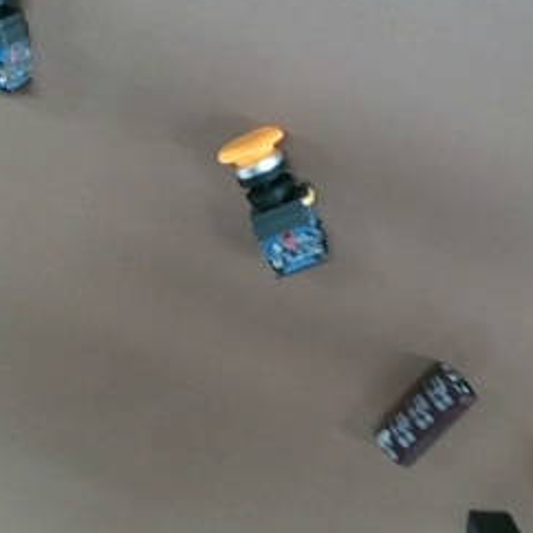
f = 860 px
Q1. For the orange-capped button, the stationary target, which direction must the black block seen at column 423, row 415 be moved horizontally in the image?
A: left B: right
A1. A

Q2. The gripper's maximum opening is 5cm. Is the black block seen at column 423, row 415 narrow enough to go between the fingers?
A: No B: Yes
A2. B

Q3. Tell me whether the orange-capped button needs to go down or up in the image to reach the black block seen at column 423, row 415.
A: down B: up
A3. A

